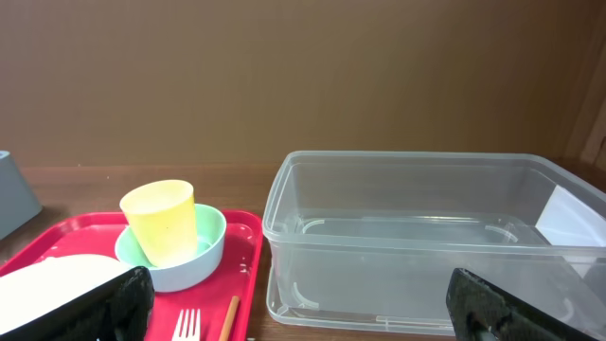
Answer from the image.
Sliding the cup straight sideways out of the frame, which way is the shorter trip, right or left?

left

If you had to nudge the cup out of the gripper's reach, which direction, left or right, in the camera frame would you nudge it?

left

